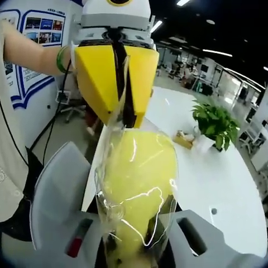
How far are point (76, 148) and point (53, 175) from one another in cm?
15.9

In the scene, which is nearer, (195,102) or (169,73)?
(195,102)

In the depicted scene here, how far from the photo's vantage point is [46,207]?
0.25 m

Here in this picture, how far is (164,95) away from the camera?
4.676ft

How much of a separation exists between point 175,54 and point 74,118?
566.9cm

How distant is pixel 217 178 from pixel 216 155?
0.21 metres

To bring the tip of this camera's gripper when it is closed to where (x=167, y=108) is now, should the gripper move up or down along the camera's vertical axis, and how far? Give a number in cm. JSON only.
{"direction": "up", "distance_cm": 30.6}

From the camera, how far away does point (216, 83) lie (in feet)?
14.74

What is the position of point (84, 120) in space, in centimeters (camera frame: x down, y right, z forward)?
(-24.2, -93.2, 205.2)

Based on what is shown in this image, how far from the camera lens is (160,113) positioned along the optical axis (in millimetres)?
1014

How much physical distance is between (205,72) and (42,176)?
6.54 m

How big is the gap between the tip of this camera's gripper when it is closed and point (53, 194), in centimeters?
36.7

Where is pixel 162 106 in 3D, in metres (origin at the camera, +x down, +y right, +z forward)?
(-0.269, 0.280, 1.128)

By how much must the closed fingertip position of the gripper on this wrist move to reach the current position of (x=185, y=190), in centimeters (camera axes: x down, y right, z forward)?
(22.0, 23.5, 35.8)

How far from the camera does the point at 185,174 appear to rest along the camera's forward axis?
560 mm

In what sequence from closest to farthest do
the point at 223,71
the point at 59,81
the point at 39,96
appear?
the point at 39,96 < the point at 59,81 < the point at 223,71

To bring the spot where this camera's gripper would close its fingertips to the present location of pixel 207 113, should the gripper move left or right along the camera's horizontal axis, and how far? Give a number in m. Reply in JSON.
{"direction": "right", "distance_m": 0.421}

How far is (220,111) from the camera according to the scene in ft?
1.72

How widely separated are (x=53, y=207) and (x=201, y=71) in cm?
654.2

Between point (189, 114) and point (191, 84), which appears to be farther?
point (191, 84)

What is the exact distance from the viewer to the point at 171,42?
14.384 feet

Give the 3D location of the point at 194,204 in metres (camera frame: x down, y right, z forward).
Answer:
(0.333, 0.283, 0.426)

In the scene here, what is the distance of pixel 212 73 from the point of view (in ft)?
14.29

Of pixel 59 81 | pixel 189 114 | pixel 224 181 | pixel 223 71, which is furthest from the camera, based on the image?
pixel 223 71

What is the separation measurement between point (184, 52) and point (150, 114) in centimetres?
584.1

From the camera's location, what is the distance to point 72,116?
210.9 cm

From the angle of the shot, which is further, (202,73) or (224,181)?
(202,73)
